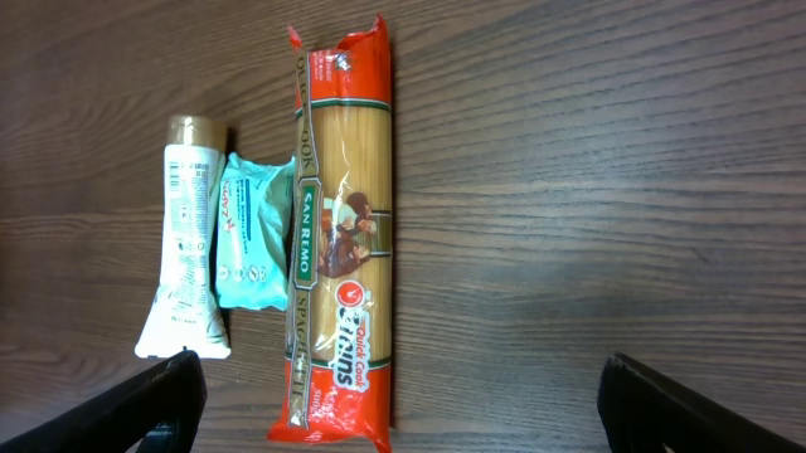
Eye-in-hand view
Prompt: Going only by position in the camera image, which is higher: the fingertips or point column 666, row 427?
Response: In the camera image, the fingertips appear higher than point column 666, row 427.

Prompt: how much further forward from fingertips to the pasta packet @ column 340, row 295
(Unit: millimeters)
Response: Something like 164 mm.

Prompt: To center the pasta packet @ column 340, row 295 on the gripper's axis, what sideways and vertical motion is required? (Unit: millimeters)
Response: Shift 41 mm left and 90 mm down.

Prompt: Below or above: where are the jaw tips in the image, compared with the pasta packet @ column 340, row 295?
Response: The jaw tips appear below the pasta packet @ column 340, row 295 in the image.

